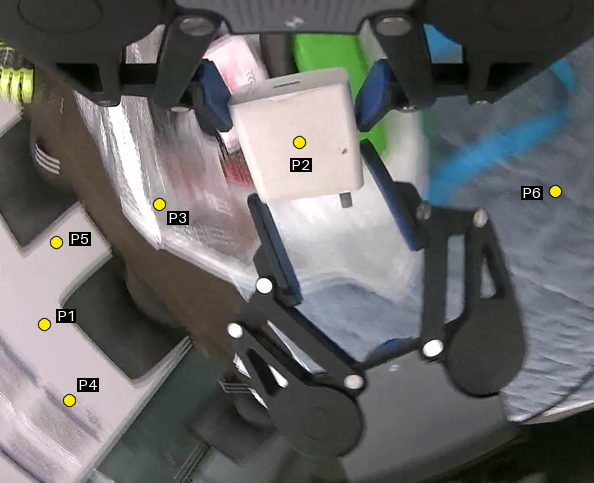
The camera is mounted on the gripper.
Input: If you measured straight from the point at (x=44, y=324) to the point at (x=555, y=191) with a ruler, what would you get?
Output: distance from the point at (x=44, y=324) to the point at (x=555, y=191) is roughly 112.7 in
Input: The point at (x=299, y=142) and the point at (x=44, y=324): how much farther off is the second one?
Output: Relative to the point at (x=299, y=142), the point at (x=44, y=324) is further back by 72.8 in.
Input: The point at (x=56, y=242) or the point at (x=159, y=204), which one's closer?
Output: In this photo, of the point at (x=159, y=204) and the point at (x=56, y=242), the one closer to the camera is the point at (x=159, y=204).
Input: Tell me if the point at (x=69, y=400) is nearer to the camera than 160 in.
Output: yes
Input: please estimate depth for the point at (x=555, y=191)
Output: The estimated depth of the point at (x=555, y=191) from the camera is 10.8 in.
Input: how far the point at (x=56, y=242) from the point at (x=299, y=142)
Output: The point at (x=299, y=142) lies at a distance from the point at (x=56, y=242) of about 110.2 in.
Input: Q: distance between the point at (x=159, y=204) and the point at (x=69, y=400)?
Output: The point at (x=159, y=204) and the point at (x=69, y=400) are 103.4 in apart.
